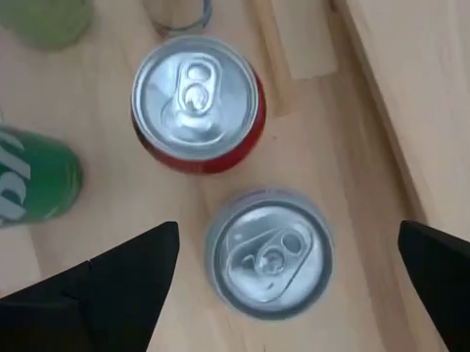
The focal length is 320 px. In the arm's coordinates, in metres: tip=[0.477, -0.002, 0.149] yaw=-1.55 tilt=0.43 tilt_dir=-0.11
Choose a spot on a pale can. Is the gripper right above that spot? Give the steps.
Pale can: at (269, 251)
Spot straight below the gripper: (281, 223)
Gap right in the image ≈ -0.006 m
Gap up in the image ≈ -0.013 m
Image right, in the arm's axes = (cos(yaw), sin(yaw)) = (cos(-1.55), sin(-1.55)) = (0.021, -1.000)
Image up, in the arm's axes = (-sin(yaw), cos(yaw)) = (1.000, 0.021)
Move = gap right × image right + gap up × image up = -0.006 × (0.021, -1.000) + (-0.013) × (1.000, 0.021) = (-0.013, 0.006) m
New position = tip + move = (0.477, -0.002) + (-0.013, 0.006) = (0.464, 0.004) m
Distance to move = √((-0.013)² + 0.006²) = 0.014 m
Lined up (within 0.02 m)? 0.014 < 0.02, so yes
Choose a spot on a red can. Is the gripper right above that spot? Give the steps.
Red can: at (198, 103)
Spot straight below the gripper: (281, 223)
Gap right in the image ≈ -0.037 m
Gap up in the image ≈ 0.050 m
Image right, in the arm's axes = (cos(yaw), sin(yaw)) = (cos(-1.55), sin(-1.55)) = (0.021, -1.000)
Image up, in the arm's axes = (-sin(yaw), cos(yaw)) = (1.000, 0.021)
Move = gap right × image right + gap up × image up = -0.037 × (0.021, -1.000) + 0.050 × (1.000, 0.021) = (0.049, 0.038) m
New position = tip + move = (0.477, -0.002) + (0.049, 0.038) = (0.526, 0.036) m
Distance to move = √(0.049² + 0.038²) = 0.062 m
Lined up (within 0.02 m)? 0.062 ≥ 0.02, so no
